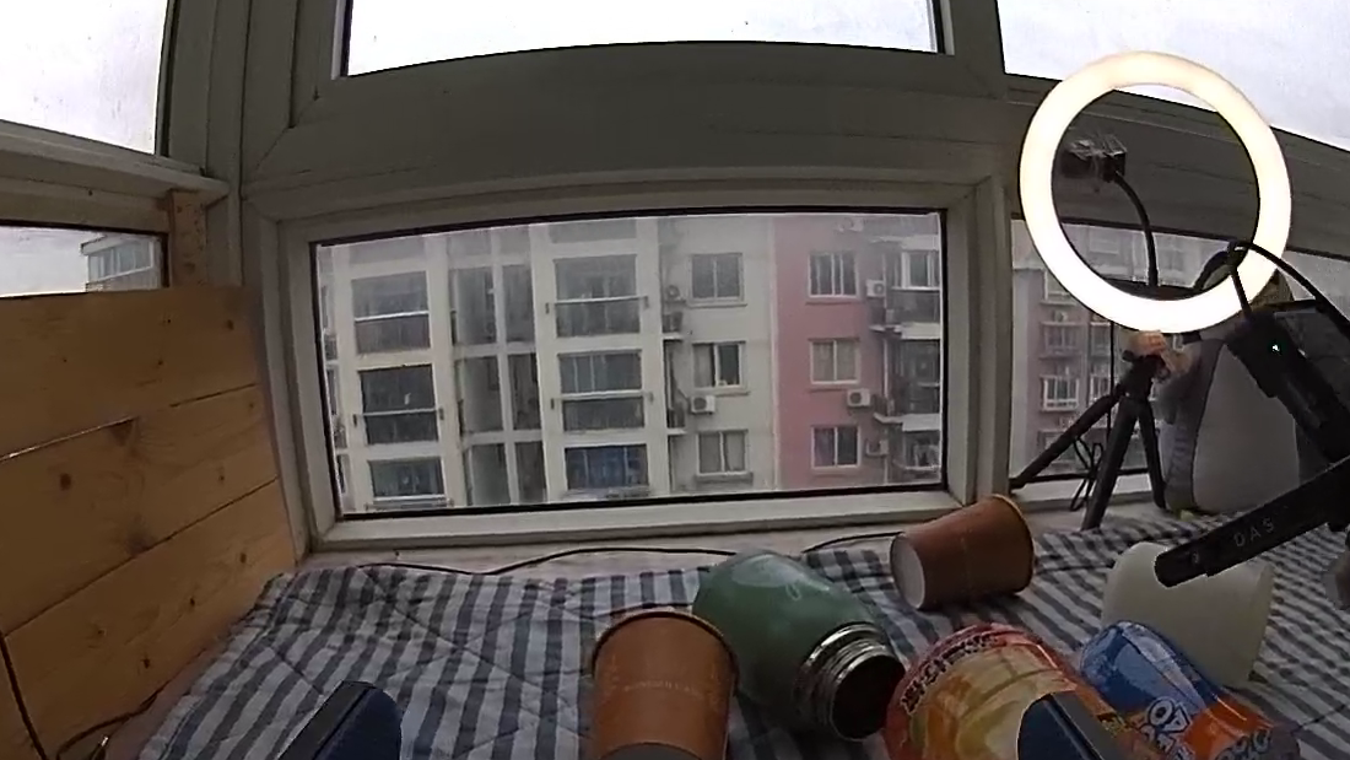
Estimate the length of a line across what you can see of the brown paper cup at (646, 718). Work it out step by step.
True size: about 5.8 cm
Endpoints: (592, 717), (727, 721)
Size in the image = sqrt((727 - 592)^2 + (721 - 717)^2) = 135 px
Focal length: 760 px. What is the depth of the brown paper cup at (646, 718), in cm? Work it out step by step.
Depth = focal length * true size / size in the image = 760 * 5.8 / 135 = 32.7 cm
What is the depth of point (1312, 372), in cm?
24.3
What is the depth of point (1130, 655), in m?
0.302
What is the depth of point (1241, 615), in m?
0.336
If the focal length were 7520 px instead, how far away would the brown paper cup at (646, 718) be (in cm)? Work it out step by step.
Depth = focal length * true size / size in the image = 7520 * 5.8 / 135 = 323.1 cm
